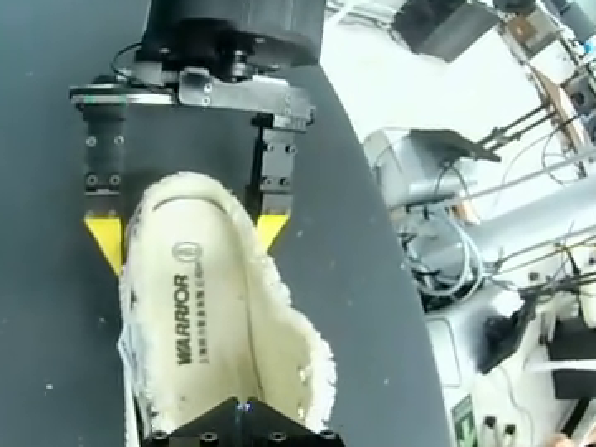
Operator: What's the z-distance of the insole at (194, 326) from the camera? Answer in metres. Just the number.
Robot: 0.184
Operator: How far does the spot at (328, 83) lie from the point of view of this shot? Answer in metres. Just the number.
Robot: 0.353
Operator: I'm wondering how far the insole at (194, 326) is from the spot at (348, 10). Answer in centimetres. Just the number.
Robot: 197.7
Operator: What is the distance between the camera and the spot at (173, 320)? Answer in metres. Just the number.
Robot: 0.181
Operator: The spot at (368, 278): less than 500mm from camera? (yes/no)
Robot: Yes.
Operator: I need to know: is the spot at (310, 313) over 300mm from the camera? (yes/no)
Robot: No.
